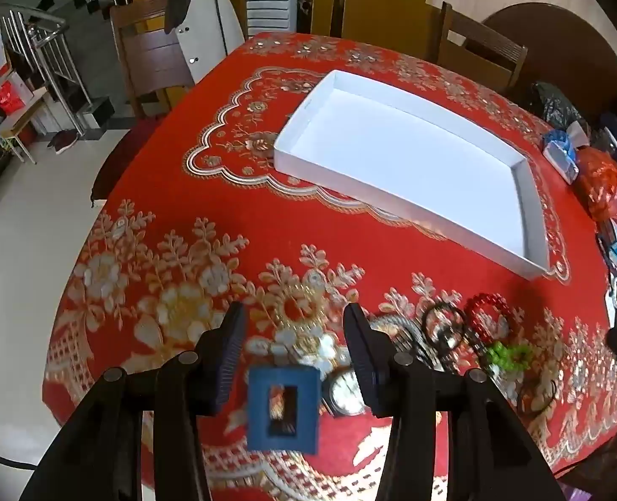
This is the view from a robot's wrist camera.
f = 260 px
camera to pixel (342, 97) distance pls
approximately 331 millimetres
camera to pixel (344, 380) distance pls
approximately 174 millimetres
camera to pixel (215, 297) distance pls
approximately 201 millimetres
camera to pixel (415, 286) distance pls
approximately 220 millimetres
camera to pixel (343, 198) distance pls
approximately 253 millimetres
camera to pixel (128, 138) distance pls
approximately 708 millimetres
